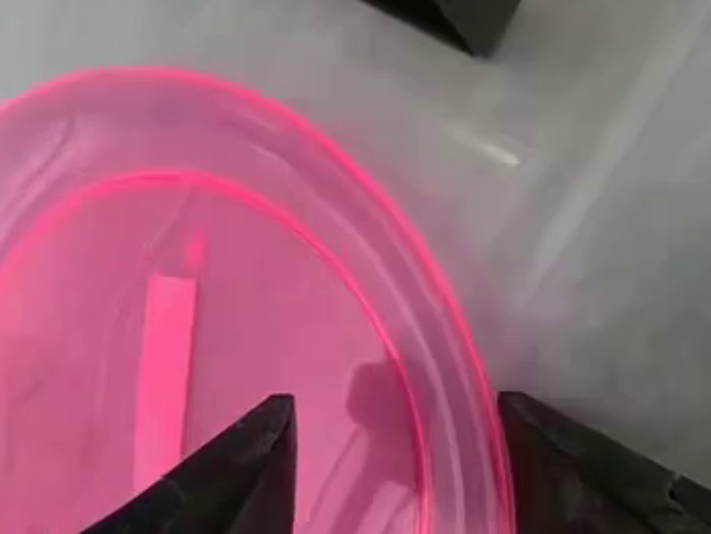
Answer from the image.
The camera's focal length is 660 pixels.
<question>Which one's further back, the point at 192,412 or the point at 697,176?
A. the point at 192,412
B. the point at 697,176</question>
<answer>A</answer>
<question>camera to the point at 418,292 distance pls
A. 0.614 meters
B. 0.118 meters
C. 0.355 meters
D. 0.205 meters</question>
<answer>B</answer>
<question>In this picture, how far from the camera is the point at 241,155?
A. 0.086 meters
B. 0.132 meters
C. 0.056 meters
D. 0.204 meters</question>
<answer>B</answer>
